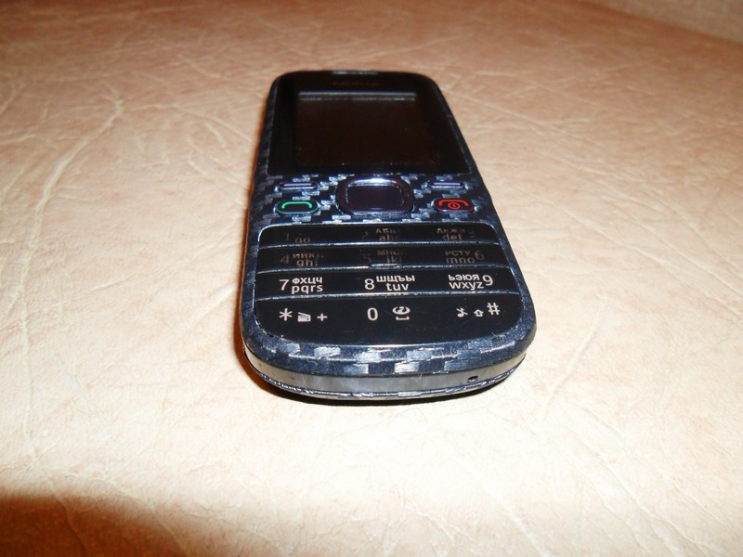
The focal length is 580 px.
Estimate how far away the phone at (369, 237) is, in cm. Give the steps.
Opposite edges: (385, 71), (385, 399)
Actual span across the line of sight ~ 7.0 cm
Span in pixels = 399 - 71 = 328 px
Distance = focal length * actual span / span in pixels = 580 * 7.0 / 328 = 12.4 cm
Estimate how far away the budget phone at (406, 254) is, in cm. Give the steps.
Opposite edges: (387, 72), (387, 399)
Actual span across the line of sight ~ 7.0 cm
Span in pixels = 399 - 72 = 327 px
Distance = focal length * actual span / span in pixels = 580 * 7.0 / 327 = 12.4 cm
